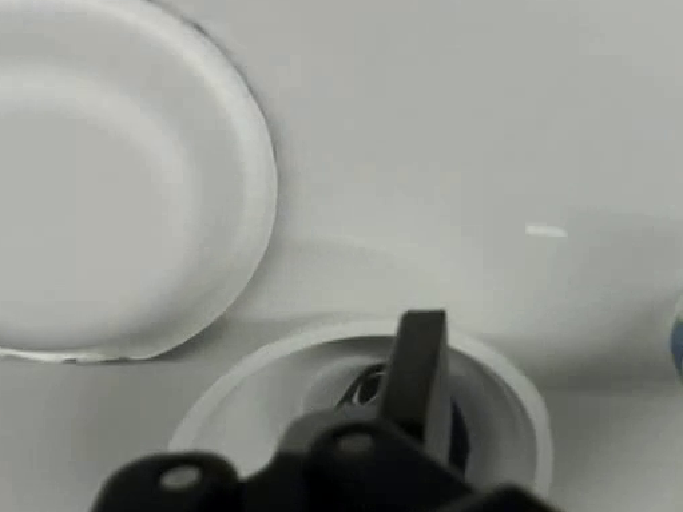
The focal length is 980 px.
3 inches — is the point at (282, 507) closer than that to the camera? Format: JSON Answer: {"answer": false}
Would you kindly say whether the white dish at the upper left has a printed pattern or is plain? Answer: It is plain
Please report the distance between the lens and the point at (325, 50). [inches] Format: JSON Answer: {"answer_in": 14.3}
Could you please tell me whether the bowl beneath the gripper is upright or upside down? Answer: Upright
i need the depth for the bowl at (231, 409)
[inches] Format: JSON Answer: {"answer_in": 16.3}
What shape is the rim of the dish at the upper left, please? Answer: The visible part of its rim is curved, as on a round dish.
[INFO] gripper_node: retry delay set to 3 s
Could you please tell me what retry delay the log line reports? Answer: 3 s
